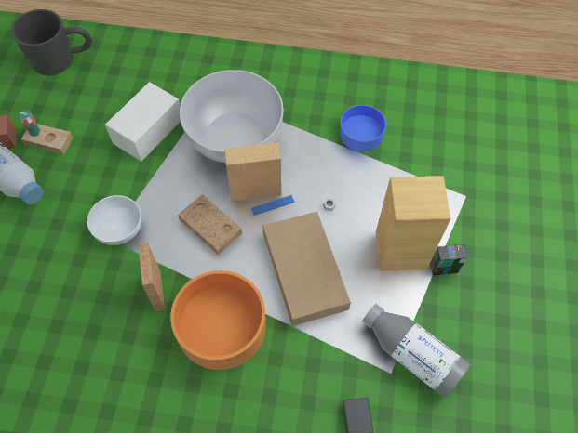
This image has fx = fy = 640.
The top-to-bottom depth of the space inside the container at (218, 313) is 1.7 inches.
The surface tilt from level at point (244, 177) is 90 degrees.
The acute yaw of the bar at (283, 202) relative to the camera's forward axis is 68 degrees.
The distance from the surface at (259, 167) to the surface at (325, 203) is 4.7 inches.
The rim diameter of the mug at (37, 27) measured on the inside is 2.8 inches.
